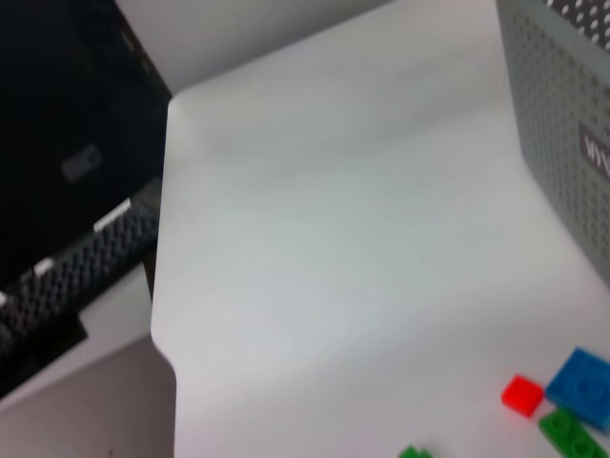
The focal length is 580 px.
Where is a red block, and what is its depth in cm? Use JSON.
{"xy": [521, 393], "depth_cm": 30.2}
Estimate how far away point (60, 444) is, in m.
0.756
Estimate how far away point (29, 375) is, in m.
0.752
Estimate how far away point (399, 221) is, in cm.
42.8
